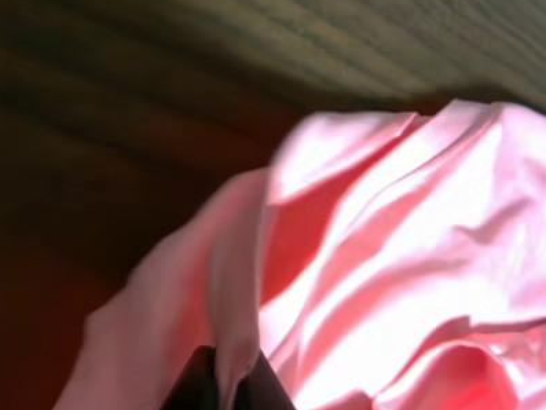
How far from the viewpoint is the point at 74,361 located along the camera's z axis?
0.454 feet

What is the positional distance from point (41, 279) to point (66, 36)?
69 mm

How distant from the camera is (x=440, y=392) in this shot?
268 mm

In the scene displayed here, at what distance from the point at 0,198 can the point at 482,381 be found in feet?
0.944

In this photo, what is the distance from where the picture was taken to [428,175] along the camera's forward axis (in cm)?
21.3

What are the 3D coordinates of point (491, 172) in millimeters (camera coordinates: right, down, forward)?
(112, -17, 245)

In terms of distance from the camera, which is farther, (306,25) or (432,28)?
(432,28)

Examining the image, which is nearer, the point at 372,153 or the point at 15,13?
the point at 15,13

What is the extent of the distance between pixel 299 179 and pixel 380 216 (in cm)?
5.0

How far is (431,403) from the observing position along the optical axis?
264mm

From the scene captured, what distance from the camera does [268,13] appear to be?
147 millimetres

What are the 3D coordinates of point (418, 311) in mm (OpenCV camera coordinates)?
(74, 55, 238)

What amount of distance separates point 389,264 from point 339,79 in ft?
0.293

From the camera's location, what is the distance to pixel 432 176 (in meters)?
0.215

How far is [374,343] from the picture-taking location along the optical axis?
0.726 ft

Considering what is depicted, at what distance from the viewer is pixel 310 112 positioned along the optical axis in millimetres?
171

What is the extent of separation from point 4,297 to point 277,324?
9.6 cm

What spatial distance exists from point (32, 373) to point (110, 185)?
0.064 metres

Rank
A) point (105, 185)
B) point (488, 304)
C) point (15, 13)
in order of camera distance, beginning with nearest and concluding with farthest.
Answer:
point (15, 13) → point (105, 185) → point (488, 304)

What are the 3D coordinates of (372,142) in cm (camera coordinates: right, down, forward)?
(3.9, -2.5, 18.6)

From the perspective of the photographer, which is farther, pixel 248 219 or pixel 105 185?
pixel 248 219

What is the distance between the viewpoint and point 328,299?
0.191 m

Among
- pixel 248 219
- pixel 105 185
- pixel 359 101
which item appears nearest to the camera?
pixel 105 185
